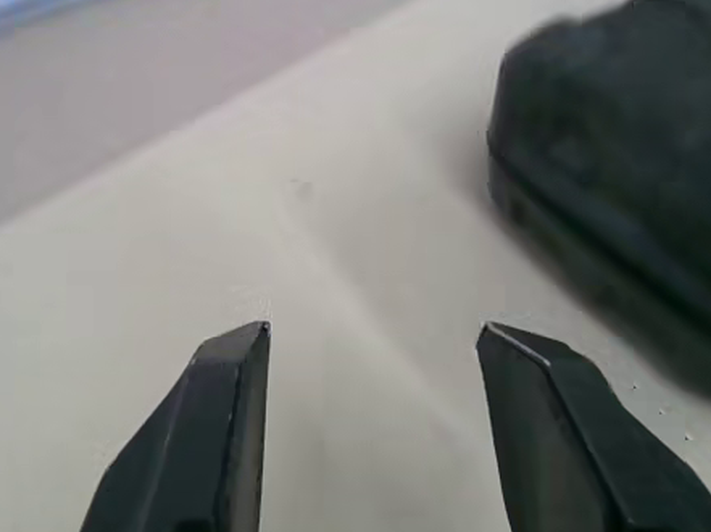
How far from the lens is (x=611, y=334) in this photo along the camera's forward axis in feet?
0.57

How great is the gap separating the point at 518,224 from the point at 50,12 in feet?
0.96

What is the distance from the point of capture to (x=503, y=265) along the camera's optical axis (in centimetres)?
19.4

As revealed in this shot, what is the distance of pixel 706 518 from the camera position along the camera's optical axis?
6.2 centimetres

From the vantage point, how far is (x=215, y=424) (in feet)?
0.22

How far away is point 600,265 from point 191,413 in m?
0.14

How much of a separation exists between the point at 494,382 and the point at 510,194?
0.361 ft

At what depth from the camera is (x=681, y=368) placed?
0.534 ft

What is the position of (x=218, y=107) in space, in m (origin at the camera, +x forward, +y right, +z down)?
(0.273, -0.058, -0.067)

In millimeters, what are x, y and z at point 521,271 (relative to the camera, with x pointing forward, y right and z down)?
(192, 49, 2)

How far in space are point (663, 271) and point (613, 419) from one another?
0.10 m

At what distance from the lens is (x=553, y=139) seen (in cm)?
18.2

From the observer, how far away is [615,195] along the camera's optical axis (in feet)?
0.55

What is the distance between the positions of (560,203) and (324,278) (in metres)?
0.07

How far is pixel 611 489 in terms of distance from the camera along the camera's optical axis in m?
0.06

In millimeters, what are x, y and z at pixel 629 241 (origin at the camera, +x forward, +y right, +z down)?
(166, 70, -6)

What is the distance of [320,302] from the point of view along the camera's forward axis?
19.3cm
